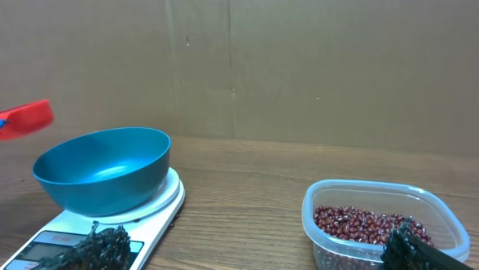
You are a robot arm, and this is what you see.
<question>What is the distance between the camera and the red scoop? (Unit: centimetres)</question>
<answer>28.5</answer>
<question>From this vantage point, how far off is the white scale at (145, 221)? (Unit: centimetres)</question>
<answer>34.7</answer>
<question>How far left or right of the fingertips is the red scoop? (Unit: centimetres)</question>
<answer>left: 25.4</answer>
<question>you're the gripper. is the blue bowl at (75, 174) less than 20cm from your fingertips?</question>
<answer>no</answer>
<question>Compute the lateral displacement of the white scale from the center of the fingertips. (Unit: centimetres)</question>
<answer>left: 15.0</answer>
